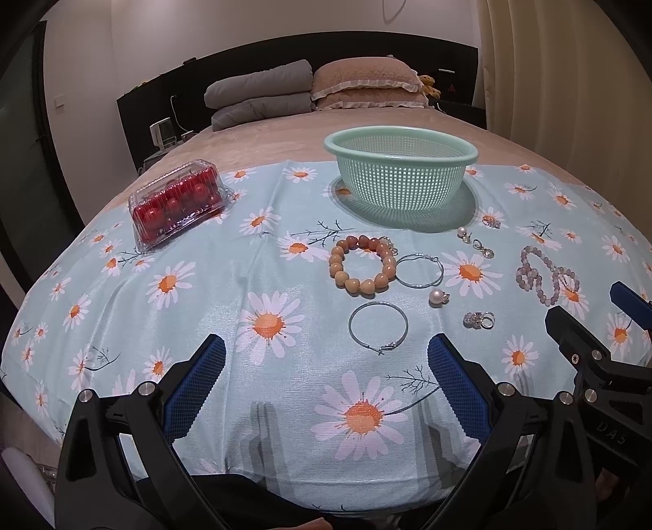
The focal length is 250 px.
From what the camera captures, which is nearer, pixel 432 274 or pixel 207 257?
pixel 432 274

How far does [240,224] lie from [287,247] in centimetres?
9.1

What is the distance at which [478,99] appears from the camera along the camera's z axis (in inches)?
53.59

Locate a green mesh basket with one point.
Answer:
(401, 175)

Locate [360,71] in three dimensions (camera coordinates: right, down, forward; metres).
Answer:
(0.201, -1.126, 1.132)

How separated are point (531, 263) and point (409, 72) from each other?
1.51 metres

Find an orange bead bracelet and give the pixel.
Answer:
(362,264)

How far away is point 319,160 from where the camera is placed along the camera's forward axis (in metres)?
0.46

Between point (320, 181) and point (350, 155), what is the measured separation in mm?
133

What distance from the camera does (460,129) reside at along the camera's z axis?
68.6 centimetres

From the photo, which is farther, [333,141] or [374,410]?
[333,141]

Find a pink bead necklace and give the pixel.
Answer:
[548,275]

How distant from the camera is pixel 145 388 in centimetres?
6.1

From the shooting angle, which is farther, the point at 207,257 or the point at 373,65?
the point at 373,65

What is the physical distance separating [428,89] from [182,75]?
1.84 m

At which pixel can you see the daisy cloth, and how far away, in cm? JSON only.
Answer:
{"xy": [261, 269], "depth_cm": 23.4}

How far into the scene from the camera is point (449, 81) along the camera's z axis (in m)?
1.38

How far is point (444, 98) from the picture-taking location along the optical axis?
1.47 metres

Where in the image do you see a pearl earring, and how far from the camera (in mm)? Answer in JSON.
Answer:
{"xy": [437, 298], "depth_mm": 188}

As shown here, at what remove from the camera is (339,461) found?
0.389ft

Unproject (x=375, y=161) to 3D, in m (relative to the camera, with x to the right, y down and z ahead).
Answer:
(0.050, -0.105, 0.235)

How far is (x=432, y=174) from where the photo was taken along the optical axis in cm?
23.2
